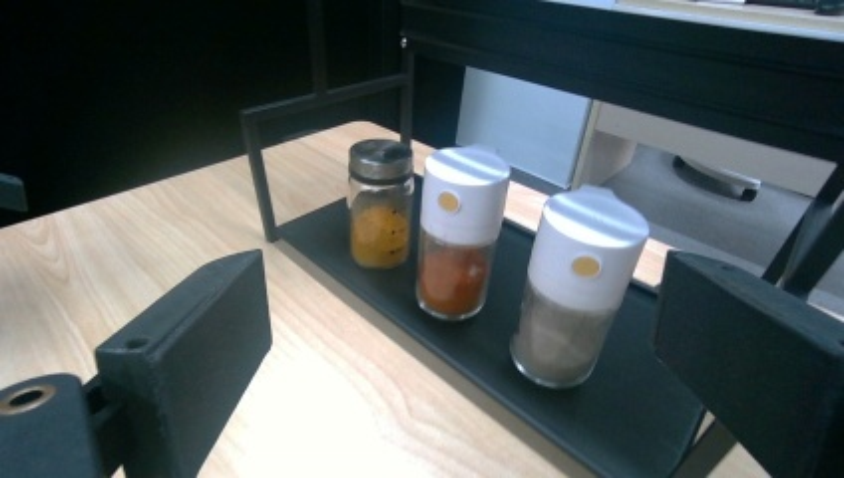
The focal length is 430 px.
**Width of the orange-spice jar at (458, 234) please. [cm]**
I'd say 5.9 centimetres.

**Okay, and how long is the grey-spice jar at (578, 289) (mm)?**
146 millimetres end to end.

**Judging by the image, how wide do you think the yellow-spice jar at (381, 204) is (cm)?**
Around 5.8 centimetres across.

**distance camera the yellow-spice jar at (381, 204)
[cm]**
Its depth is about 39.8 centimetres.

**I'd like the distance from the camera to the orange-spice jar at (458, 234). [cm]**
About 32.0 centimetres.

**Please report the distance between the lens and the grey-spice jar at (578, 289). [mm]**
I'd estimate 268 millimetres.

